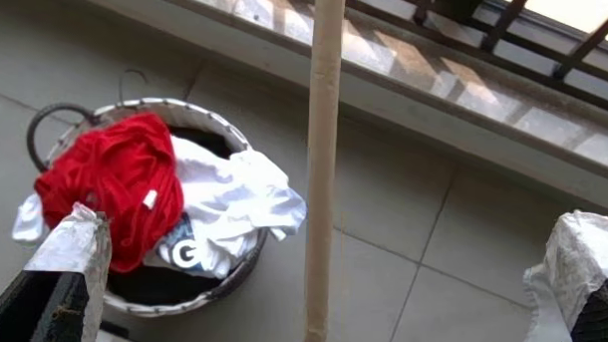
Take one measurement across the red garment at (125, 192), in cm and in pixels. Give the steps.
True size ≈ 20.1 cm
Edge pixels: (74, 141), (166, 233)
Size in the image = sqrt((166 - 74)^2 + (233 - 141)^2) = 130 px
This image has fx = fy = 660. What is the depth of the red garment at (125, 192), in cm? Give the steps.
Depth = focal length * true size / size in the image = 660 * 20.1 / 130 = 102.0 cm
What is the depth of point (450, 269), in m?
1.388
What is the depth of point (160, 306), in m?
1.065
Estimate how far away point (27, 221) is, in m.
1.065
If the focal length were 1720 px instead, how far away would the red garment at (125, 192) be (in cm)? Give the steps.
Depth = focal length * true size / size in the image = 1720 * 20.1 / 130 = 265.9 cm
